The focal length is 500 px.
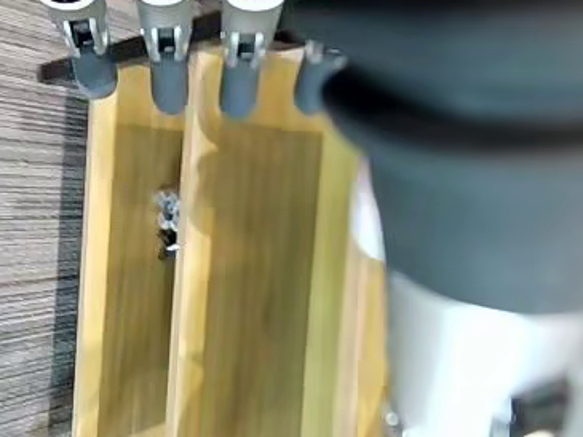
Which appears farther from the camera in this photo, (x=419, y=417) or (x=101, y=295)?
(x=101, y=295)

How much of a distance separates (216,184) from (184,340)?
16.0cm

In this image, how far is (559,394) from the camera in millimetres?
77

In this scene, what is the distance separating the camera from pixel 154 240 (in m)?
0.667

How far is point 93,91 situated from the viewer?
0.566ft

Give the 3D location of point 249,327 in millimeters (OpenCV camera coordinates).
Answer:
(-47, 121, 558)

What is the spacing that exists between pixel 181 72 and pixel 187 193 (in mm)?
314

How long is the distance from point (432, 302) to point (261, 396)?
0.554 m

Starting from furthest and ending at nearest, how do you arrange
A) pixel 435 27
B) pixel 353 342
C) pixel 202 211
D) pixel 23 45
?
1. pixel 23 45
2. pixel 202 211
3. pixel 353 342
4. pixel 435 27

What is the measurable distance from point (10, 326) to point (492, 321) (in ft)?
2.307

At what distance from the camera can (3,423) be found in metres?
0.645

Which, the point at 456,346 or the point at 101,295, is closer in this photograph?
the point at 456,346

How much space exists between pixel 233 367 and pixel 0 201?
362mm

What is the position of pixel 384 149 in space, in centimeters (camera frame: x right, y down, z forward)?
(1.2, -0.9, 6.5)

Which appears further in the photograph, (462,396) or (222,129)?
(222,129)

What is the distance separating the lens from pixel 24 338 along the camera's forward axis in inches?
25.63

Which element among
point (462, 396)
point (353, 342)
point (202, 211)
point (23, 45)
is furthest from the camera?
point (23, 45)

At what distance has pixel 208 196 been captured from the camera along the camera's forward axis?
492 millimetres

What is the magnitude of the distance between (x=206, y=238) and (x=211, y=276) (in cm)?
4.1

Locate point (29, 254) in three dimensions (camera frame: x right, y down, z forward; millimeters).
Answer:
(-352, 49, 639)

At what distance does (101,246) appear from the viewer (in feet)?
2.020

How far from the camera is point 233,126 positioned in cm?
50.5

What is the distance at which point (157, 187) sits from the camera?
660mm
